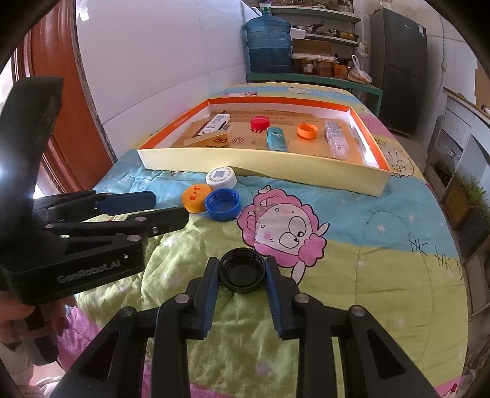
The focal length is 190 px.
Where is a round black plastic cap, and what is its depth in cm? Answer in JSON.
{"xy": [242, 270], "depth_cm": 12.5}
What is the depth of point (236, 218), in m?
0.16
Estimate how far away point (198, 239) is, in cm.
14.5
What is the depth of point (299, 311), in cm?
7.1
